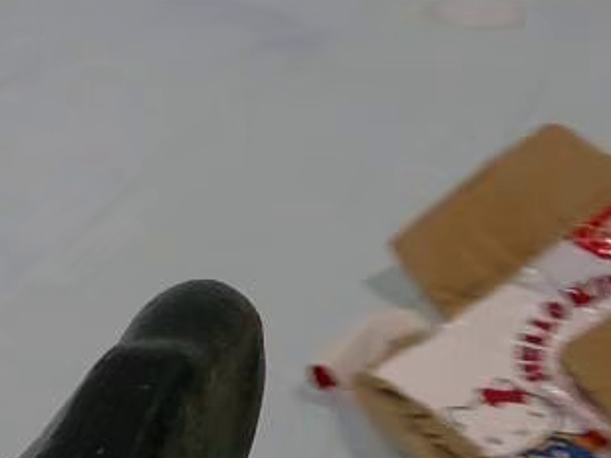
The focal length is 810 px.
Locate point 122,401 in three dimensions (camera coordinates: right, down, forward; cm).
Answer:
(-1.6, 1.5, 7.2)

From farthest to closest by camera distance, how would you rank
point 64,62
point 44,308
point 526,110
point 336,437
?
point 64,62, point 526,110, point 44,308, point 336,437

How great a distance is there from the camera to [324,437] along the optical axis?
7.51 inches

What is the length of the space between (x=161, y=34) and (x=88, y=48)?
0.120 feet

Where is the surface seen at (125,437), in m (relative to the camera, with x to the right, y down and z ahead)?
(-0.014, 0.017, 0.067)

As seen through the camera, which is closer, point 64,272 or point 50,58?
point 64,272

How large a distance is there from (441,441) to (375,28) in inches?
11.06

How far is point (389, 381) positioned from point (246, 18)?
11.32 inches

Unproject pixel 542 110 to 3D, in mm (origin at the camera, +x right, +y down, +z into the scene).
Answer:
(100, -50, 332)

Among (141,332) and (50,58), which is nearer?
(141,332)

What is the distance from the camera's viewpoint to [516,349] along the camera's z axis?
206 mm

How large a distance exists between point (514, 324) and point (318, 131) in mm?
138

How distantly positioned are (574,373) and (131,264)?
138 millimetres

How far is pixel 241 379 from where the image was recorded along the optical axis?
3.73 inches

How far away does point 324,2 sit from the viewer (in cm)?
45.6

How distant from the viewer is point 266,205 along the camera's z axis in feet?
0.92

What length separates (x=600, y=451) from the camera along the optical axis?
0.17m

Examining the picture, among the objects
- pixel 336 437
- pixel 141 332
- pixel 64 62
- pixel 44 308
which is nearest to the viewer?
pixel 141 332

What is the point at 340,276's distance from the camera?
0.797ft

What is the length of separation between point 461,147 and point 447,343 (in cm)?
11.7

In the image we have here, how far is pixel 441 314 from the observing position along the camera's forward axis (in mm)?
225

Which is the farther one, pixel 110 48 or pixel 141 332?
pixel 110 48

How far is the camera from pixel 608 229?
230mm
